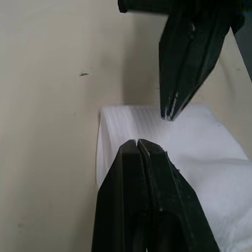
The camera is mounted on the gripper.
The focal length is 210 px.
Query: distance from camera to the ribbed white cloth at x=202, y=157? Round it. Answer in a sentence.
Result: The ribbed white cloth at x=202, y=157 lies at roughly 5 inches from the camera.
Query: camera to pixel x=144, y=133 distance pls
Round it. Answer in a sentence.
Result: Pixel x=144, y=133 lies at roughly 6 inches from the camera.
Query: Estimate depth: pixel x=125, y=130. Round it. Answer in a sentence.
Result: The scene depth at pixel x=125, y=130 is 6 inches.
